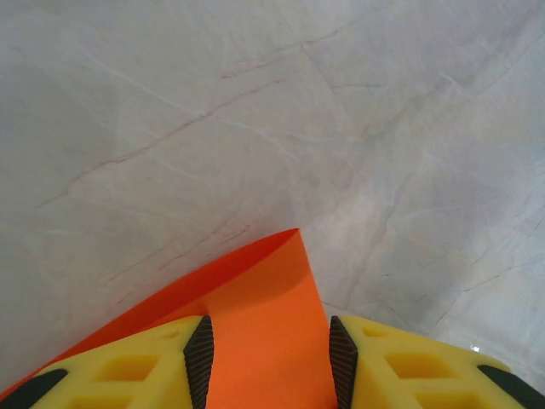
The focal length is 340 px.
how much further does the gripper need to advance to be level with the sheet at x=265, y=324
~18 millimeters
